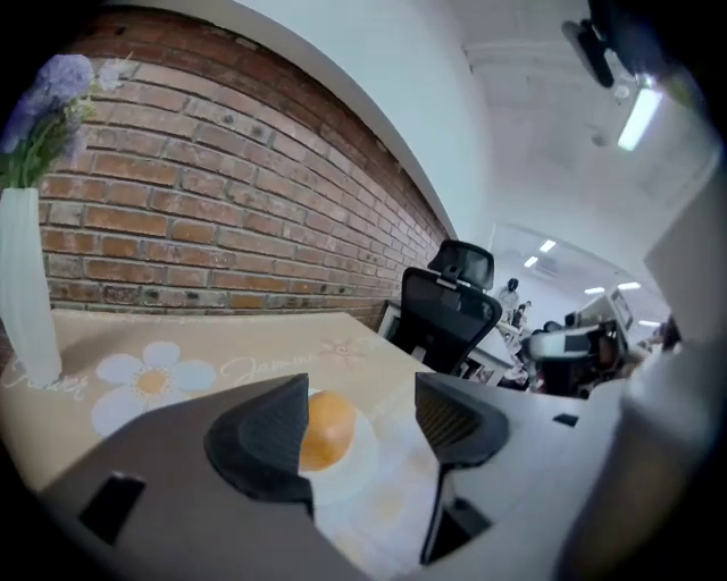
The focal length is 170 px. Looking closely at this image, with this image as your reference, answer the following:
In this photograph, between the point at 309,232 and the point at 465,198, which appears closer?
the point at 309,232

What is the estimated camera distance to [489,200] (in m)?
2.040

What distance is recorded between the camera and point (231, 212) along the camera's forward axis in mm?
364

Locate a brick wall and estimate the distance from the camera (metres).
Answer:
(227,204), 0.349 metres

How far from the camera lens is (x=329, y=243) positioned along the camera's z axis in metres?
0.644

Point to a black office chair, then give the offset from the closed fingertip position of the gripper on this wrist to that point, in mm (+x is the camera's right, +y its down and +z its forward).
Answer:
(444, 303), offset (380, 7, 667)

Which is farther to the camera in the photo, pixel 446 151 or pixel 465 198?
pixel 465 198

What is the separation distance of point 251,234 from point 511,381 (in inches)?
74.68

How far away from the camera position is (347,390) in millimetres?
272

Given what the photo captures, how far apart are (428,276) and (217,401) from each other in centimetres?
85.1

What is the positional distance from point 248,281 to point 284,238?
17.6 cm

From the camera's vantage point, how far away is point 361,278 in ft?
2.844

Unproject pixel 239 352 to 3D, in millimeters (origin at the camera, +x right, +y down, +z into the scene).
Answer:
(-221, 109, 256)

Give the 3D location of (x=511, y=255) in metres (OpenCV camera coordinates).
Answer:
(4.390, -1.043, 4.119)

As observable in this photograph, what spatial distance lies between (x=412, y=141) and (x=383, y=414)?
884mm

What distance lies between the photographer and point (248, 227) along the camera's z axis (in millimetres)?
412

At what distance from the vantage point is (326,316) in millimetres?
547

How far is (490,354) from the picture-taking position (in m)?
0.724

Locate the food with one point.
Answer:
[328, 428]

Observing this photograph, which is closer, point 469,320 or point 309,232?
point 309,232
